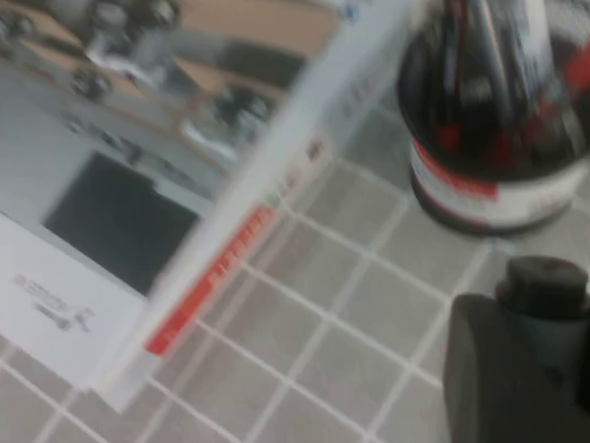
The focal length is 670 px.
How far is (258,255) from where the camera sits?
1.252ft

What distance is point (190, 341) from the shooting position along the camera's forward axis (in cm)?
37.2

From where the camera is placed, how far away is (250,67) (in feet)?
1.263

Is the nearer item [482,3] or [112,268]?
[482,3]

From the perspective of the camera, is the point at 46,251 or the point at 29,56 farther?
the point at 29,56

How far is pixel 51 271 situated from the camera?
0.365 meters

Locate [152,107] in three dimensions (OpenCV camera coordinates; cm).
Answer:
(-8.3, -6.7, 39.1)

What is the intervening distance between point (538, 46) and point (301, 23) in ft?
0.488

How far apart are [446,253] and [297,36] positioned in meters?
0.148

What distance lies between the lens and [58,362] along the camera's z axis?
0.344 metres

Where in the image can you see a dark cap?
(540, 288)

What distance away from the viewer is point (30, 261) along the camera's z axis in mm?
370

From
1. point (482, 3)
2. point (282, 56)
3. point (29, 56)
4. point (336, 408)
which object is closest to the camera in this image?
point (482, 3)

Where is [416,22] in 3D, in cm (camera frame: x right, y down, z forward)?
(6.9, -11.3, 38.4)

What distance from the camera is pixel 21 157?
1.312 feet

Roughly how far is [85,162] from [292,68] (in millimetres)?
131

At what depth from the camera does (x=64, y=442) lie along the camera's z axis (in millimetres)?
367

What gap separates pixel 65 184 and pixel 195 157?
7.9cm
